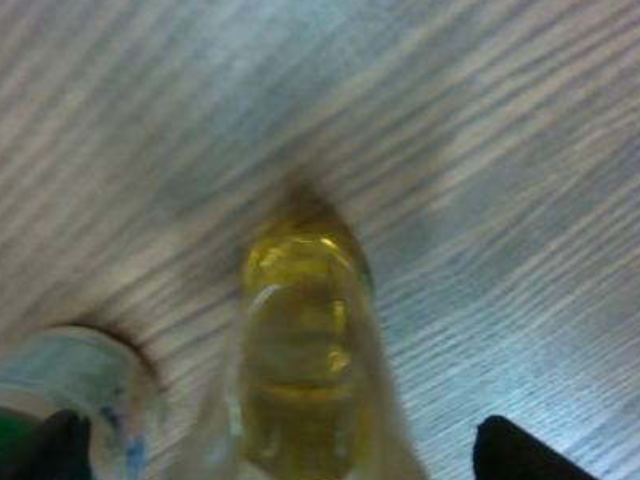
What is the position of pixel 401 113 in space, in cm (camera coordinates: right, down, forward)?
(2.8, -4.3, 17.9)

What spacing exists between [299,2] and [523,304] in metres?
0.13

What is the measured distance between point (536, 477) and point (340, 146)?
129 mm

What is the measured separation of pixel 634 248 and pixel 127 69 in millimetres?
190

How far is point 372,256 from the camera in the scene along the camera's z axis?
0.19 metres

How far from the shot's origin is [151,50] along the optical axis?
0.569 ft

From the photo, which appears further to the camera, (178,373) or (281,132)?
(178,373)

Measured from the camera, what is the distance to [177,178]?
0.18 metres

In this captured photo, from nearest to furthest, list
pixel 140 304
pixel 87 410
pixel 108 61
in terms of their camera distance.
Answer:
pixel 87 410
pixel 108 61
pixel 140 304

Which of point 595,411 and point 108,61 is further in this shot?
point 595,411

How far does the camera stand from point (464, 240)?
0.19 meters

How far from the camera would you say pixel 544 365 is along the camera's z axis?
7.97 inches

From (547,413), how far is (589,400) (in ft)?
0.05

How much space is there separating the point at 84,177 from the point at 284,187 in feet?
0.24

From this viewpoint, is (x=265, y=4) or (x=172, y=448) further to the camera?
(x=172, y=448)

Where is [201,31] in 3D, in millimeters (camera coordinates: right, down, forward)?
(-40, -69, 172)

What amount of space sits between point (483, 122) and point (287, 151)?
0.07m

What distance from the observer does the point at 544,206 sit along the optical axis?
18.8cm

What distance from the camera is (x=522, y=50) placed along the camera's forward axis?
0.574 ft

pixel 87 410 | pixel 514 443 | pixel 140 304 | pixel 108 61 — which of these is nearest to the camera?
pixel 514 443

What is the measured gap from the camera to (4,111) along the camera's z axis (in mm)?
178

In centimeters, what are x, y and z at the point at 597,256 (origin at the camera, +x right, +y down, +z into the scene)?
(10.0, 0.6, 19.2)

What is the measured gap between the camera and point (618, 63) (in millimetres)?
176
